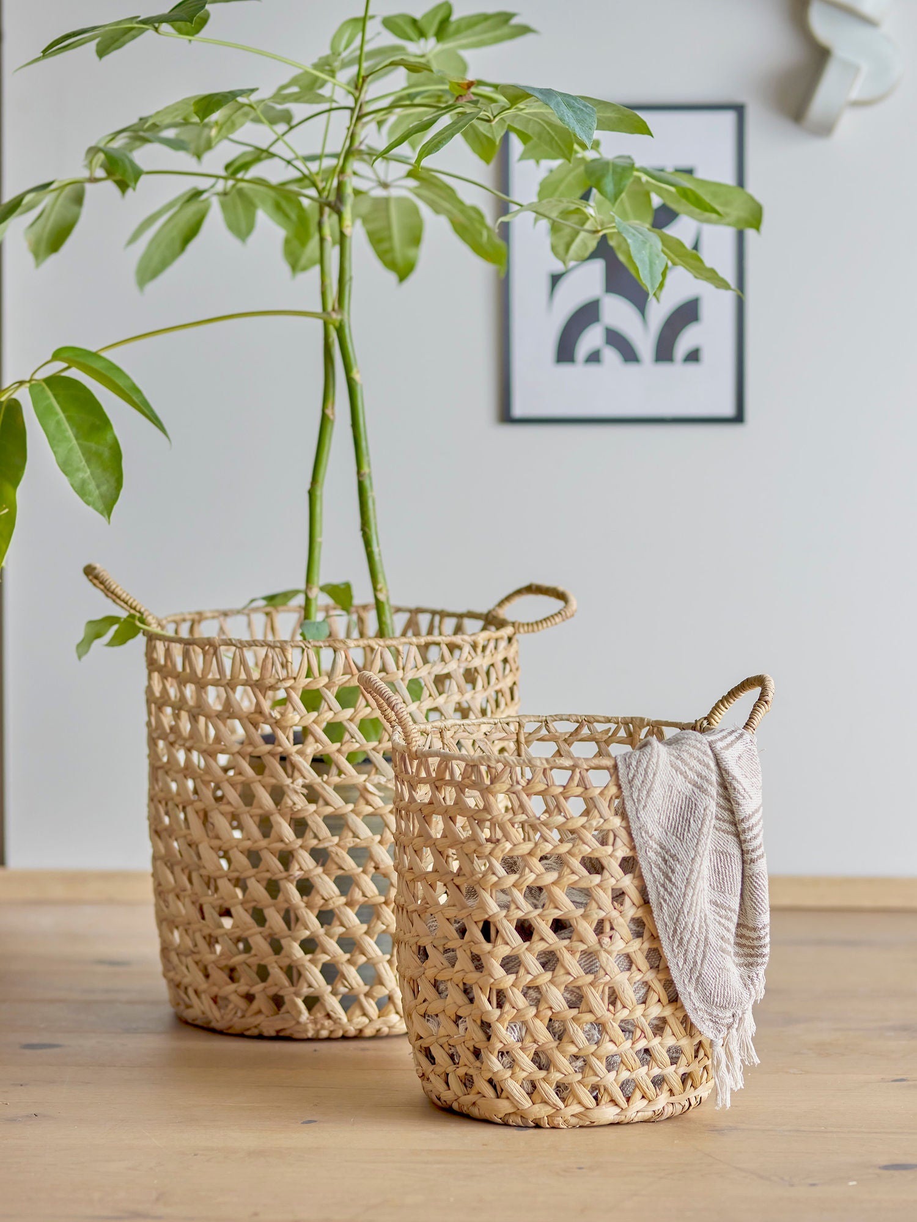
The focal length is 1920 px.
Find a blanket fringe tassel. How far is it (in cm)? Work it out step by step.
Position in the image: (732, 1057)
Edges: (718, 1107), (749, 1006)
Apparent size = √((749 - 718)² + (1107 - 1006)²) = 106 px
Actual size ≈ 9.2 cm
Distance = focal length · actual size / apparent size = 1920 · 9.2 / 106 = 166.6 cm
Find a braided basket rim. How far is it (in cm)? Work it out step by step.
Position in the image: (335, 643)
Edges: (140, 628), (515, 628)
Apparent size = 515 - 140 = 375 px
Actual size ≈ 38.3 cm
Distance = focal length · actual size / apparent size = 1920 · 38.3 / 375 = 196.1 cm
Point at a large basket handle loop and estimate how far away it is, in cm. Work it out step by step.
Position in the image: (534, 623)
Edges: (486, 617), (574, 601)
Apparent size = √((574 - 486)² + (617 - 601)²) = 89 px
Actual size ≈ 9.5 cm
Distance = focal length · actual size / apparent size = 1920 · 9.5 / 89 = 204.9 cm
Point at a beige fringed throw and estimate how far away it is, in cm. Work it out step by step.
Position in the image: (705, 880)
Edges: (687, 729), (727, 1103)
Apparent size = √((727 - 687)² + (1103 - 729)²) = 376 px
Actual size ≈ 32.6 cm
Distance = focal length · actual size / apparent size = 1920 · 32.6 / 376 = 166.5 cm
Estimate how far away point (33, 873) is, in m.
2.502
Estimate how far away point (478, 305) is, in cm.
245.7
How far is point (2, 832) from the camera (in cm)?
252.4
